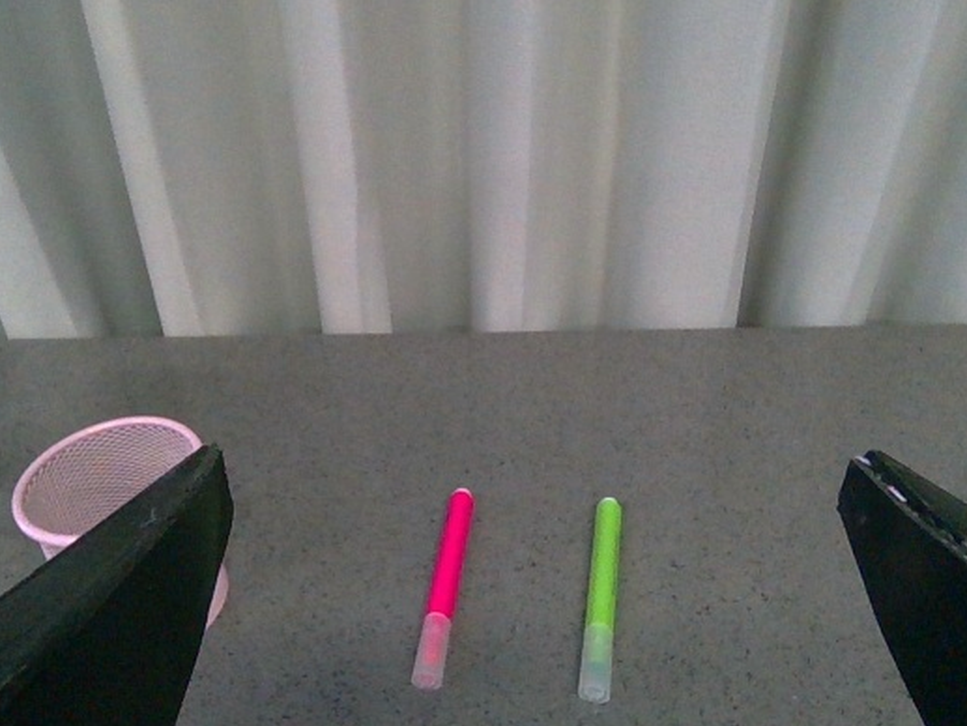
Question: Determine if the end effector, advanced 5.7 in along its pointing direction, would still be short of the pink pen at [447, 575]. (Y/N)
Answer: Y

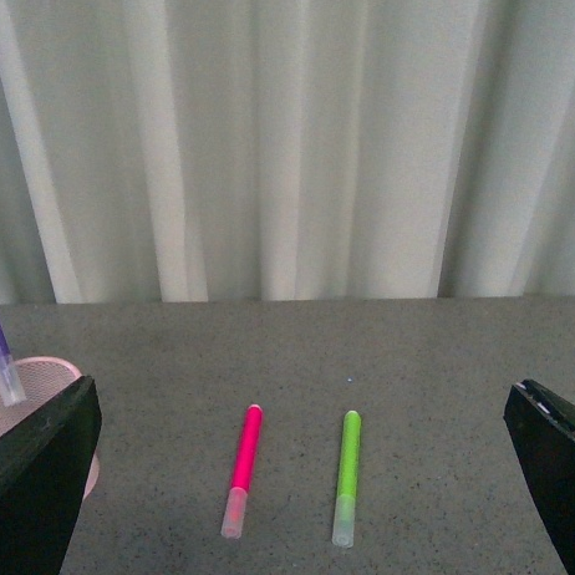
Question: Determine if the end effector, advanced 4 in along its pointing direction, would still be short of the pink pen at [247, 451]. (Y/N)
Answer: Y

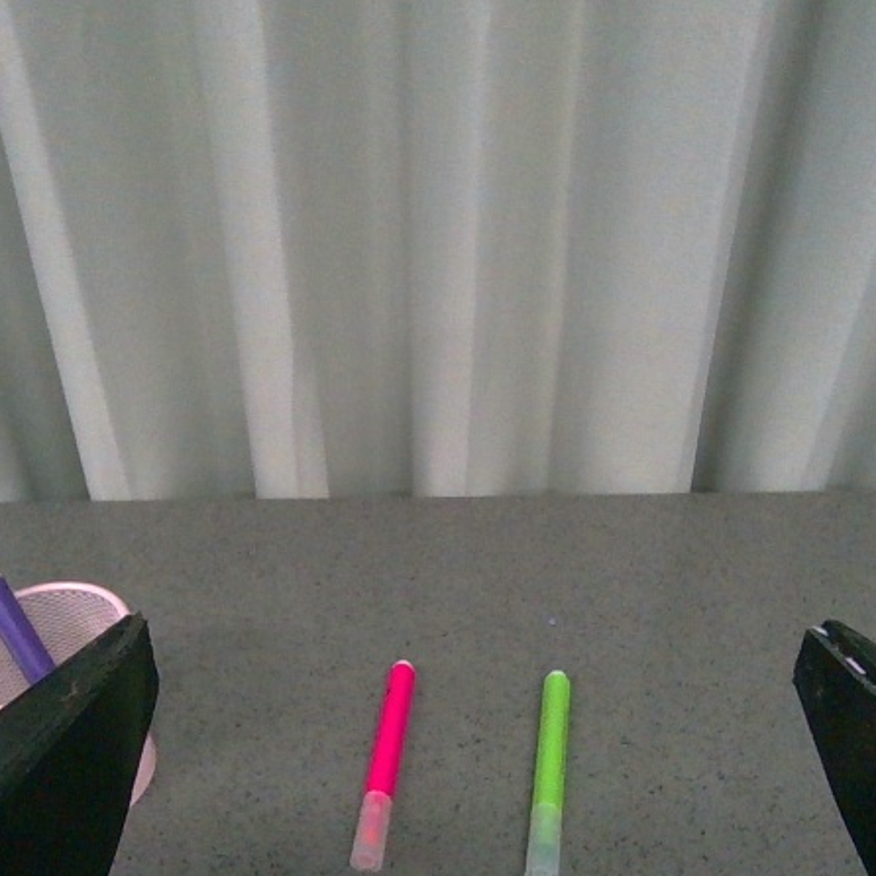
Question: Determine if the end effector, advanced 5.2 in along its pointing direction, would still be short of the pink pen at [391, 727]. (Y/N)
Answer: Y

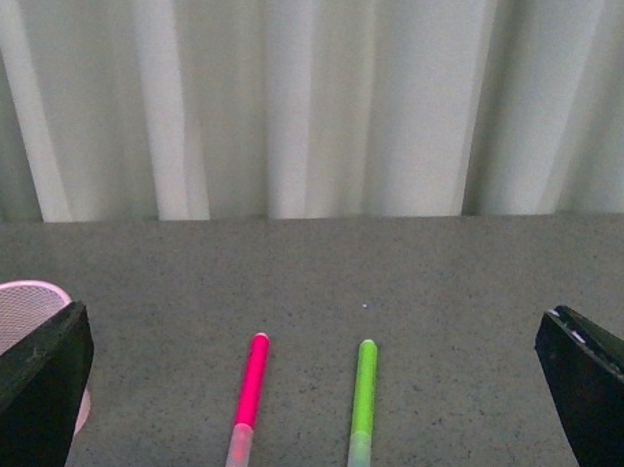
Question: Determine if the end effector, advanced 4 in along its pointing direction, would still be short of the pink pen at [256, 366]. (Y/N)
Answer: Y

